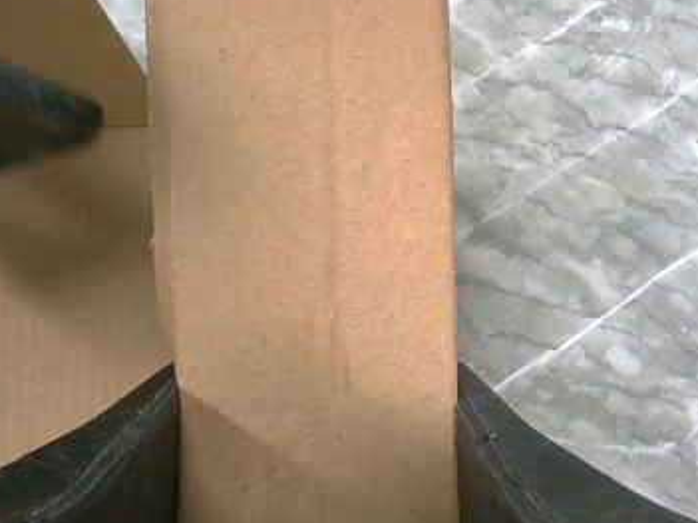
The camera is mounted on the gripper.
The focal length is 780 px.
### Give me the range from the camera to the spot at pixel (364, 32). I need it in cm.
12.4 centimeters

### Is the spot at pixel (601, 504) further back in the scene than the spot at pixel (685, 341)? Yes or no?
No

### How far away from the viewer does the spot at pixel (557, 273) sit? I need it in cm.
21.5 centimeters

### Estimate the distance between the camera and the spot at pixel (84, 164). I need it in cm.
21.4 centimeters

### Report the depth value at the spot at pixel (647, 388). I need it in cm.
21.1 centimeters

### If I'm looking through this camera, how far away is the spot at pixel (223, 398)? I need it in cm.
12.1 centimeters

### The spot at pixel (647, 388) to the spot at pixel (601, 504), how far? I need it in cm.
14.3 centimeters

### how far is it the spot at pixel (84, 164) to the spot at pixel (685, 341)
I need it in cm.
17.1 centimeters

